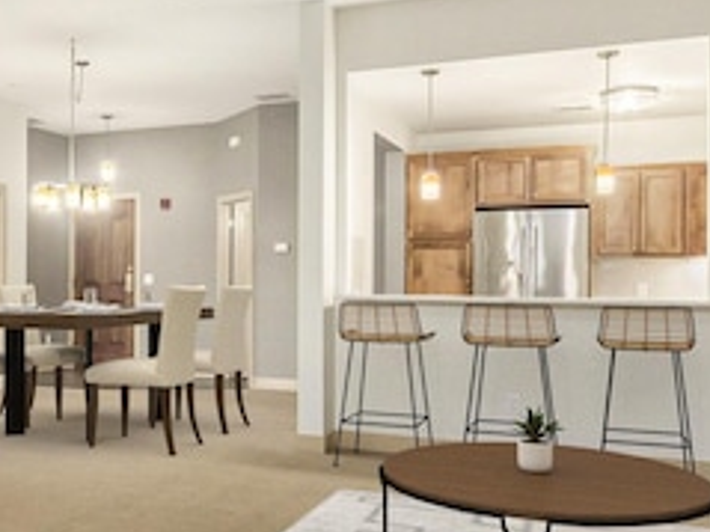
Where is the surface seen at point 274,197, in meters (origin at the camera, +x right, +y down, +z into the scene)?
(-0.81, -0.66, 8.84)

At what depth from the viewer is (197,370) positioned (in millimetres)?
6165

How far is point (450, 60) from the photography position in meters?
5.79

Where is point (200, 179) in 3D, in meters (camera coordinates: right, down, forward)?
(-1.68, -0.93, 9.57)

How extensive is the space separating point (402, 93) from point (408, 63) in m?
1.10

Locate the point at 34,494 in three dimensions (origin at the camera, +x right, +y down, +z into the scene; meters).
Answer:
(-1.54, 1.11, 4.11)

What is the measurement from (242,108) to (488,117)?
2.43 metres

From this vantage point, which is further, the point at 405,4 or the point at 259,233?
the point at 259,233

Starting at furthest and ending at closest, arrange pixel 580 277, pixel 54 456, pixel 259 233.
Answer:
pixel 259 233, pixel 580 277, pixel 54 456

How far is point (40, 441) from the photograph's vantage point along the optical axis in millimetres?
5499

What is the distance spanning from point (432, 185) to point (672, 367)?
3.09 m

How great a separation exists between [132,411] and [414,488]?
480 centimetres

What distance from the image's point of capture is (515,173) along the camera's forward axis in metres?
8.12

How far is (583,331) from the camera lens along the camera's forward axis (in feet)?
18.2

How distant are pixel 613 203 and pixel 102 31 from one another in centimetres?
437

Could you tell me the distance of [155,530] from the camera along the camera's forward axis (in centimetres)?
367

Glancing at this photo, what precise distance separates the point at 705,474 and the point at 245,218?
16.6 ft

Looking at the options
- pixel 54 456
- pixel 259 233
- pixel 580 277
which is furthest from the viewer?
pixel 259 233

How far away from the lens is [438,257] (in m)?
8.16

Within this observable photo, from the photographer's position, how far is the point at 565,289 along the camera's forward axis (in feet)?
23.7

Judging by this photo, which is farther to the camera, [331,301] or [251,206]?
[251,206]

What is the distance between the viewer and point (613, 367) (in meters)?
5.46
